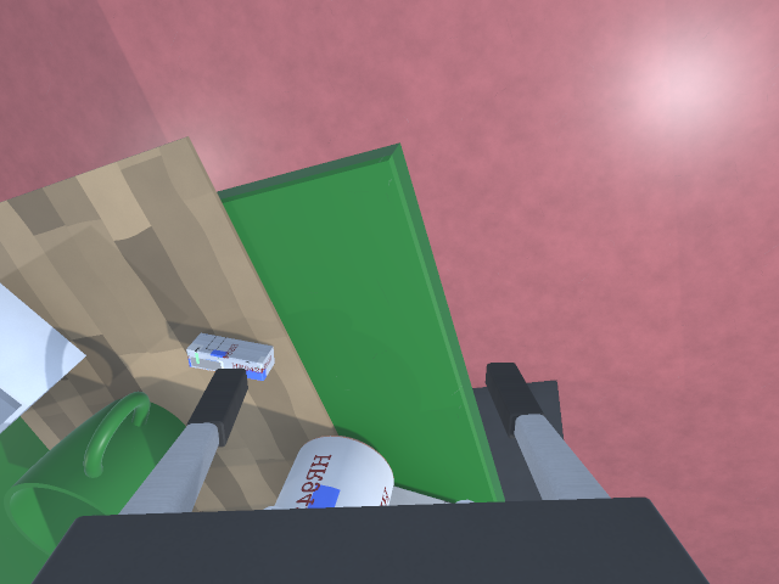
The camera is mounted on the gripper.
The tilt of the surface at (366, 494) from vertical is 0 degrees.
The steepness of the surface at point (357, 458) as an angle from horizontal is 90 degrees.
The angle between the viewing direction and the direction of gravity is 33 degrees.
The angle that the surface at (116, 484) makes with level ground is 88 degrees.
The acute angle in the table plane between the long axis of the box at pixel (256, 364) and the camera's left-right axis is 4 degrees.
